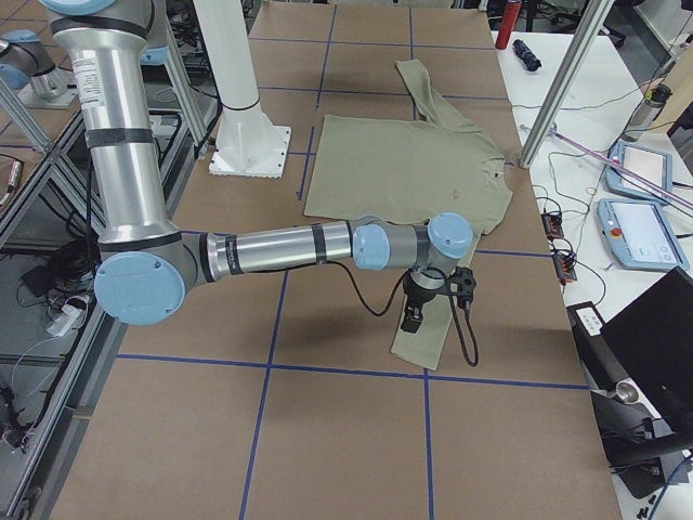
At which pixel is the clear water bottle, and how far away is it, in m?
(653, 102), 1.552 m
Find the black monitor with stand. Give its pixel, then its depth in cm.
(638, 367), 92.6 cm
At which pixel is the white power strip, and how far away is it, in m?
(60, 326), 1.841 m
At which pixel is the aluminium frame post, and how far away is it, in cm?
(525, 154), 138.3 cm
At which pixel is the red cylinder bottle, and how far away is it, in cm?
(509, 17), 197.9 cm
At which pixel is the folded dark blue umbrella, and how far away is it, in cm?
(531, 61), 197.0 cm
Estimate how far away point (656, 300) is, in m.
0.836
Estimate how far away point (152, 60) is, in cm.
66.7
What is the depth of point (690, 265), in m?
1.308
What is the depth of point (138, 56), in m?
0.573
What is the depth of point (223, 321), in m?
1.093
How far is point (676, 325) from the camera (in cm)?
80.1
